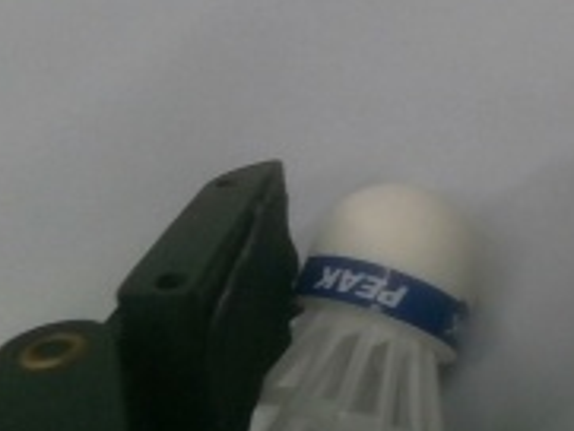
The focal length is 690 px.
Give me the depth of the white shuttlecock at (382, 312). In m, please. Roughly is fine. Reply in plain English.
0.09 m from the camera.
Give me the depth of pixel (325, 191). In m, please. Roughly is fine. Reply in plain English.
0.12 m from the camera.
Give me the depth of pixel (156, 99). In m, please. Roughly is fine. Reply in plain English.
0.14 m from the camera.
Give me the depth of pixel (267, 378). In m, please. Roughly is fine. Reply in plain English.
0.08 m from the camera.
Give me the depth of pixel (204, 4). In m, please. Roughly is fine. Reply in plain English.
0.14 m from the camera.
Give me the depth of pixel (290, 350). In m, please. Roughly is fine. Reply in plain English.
0.09 m from the camera.
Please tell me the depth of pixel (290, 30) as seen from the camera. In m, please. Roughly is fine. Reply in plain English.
About 0.13 m.
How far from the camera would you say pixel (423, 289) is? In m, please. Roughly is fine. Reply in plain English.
0.10 m from the camera.
